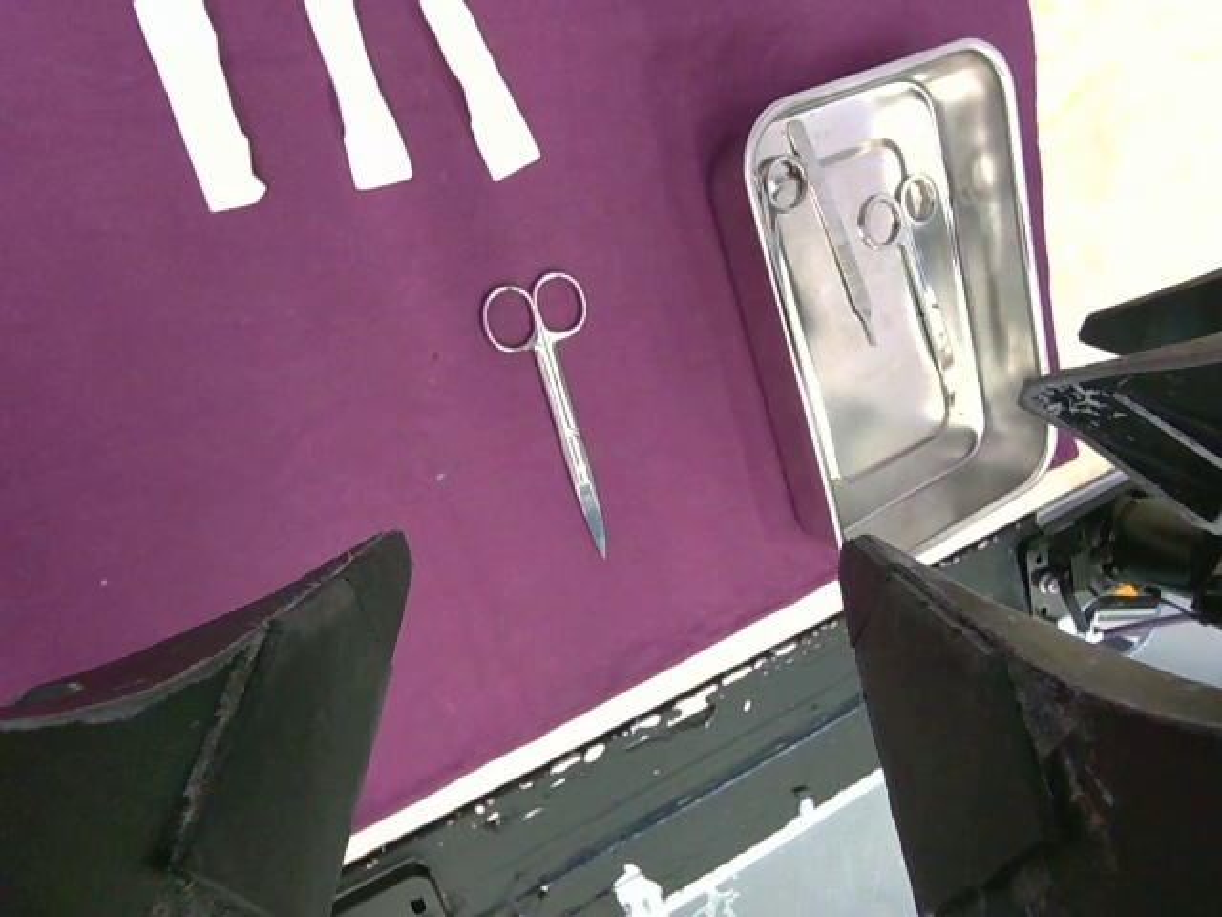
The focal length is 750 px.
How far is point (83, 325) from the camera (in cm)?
27.0
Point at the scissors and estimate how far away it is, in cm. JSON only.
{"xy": [541, 342], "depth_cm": 33.8}
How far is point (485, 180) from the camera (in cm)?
31.5
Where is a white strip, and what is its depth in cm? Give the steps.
Pixel: (180, 37)
Opposite edges: (173, 109), (228, 89)
Apparent size = sqrt((228 - 173)**2 + (109 - 89)**2) = 59 px
Physical size ~ 2.1 cm
Distance = focal length * physical size / apparent size = 750 * 2.1 / 59 = 26.7 cm
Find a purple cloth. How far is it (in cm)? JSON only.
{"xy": [260, 386], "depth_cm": 29.7}
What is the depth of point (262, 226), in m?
0.286
